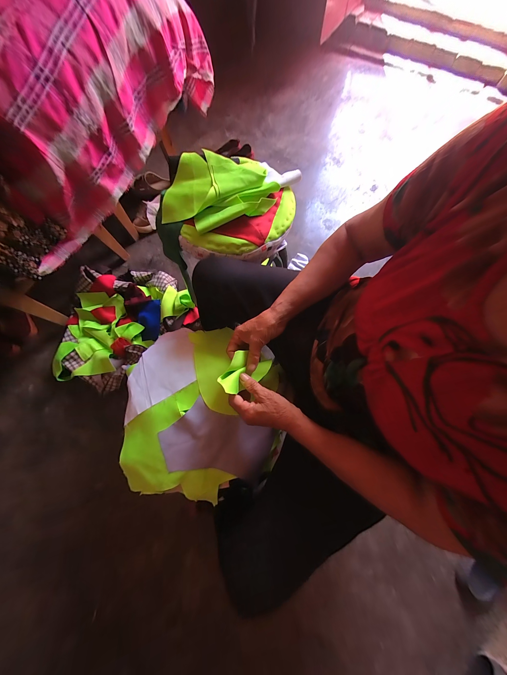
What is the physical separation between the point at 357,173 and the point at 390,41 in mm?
930

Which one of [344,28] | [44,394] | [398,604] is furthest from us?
[344,28]

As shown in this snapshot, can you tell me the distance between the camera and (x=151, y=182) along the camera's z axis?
1.147m

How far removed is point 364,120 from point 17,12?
142.4 cm

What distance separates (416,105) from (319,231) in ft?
3.179

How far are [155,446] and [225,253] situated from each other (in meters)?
0.432

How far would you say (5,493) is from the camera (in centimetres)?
73.8

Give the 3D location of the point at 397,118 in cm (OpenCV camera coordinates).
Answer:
(77.1, -117.1, 121.9)

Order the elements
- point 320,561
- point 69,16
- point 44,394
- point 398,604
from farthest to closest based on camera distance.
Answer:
point 44,394, point 398,604, point 69,16, point 320,561

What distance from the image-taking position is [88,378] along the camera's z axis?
2.651 ft

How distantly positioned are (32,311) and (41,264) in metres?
0.187

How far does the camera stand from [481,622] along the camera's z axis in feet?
2.087

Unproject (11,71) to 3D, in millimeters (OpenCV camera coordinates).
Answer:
(-487, -537, 459)

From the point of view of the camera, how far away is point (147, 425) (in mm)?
475

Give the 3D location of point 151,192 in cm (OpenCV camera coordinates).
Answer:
(-51.9, -73.7, 115.5)

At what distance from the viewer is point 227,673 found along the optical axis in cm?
59.7

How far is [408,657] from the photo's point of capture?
0.614 metres

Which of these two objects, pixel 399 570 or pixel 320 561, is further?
pixel 399 570

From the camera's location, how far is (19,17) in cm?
43.9

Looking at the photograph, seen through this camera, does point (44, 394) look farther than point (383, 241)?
Yes

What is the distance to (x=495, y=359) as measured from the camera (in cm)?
16.9

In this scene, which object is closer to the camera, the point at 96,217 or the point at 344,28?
the point at 96,217

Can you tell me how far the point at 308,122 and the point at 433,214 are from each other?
146.5 centimetres
